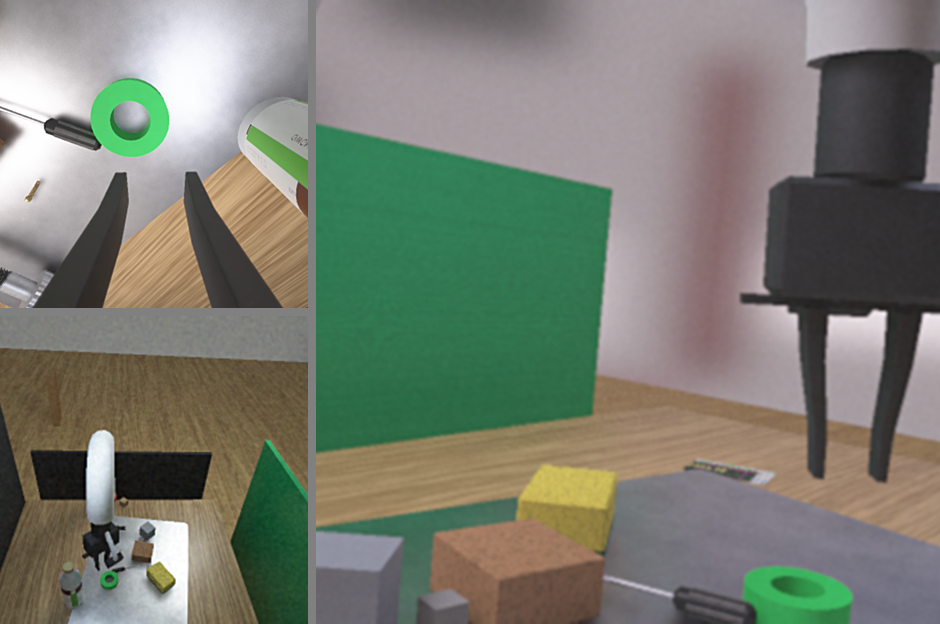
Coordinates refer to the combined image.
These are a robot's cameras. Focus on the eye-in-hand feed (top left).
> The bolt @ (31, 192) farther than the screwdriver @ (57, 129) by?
3.7 centimeters.
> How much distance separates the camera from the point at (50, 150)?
19.2 centimeters.
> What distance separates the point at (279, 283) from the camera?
28.6 centimeters.
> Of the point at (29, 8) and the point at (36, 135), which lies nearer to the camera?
The point at (29, 8).
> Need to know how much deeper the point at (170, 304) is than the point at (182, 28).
14.5 centimeters.
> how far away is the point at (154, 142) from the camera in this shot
17.1 centimeters.
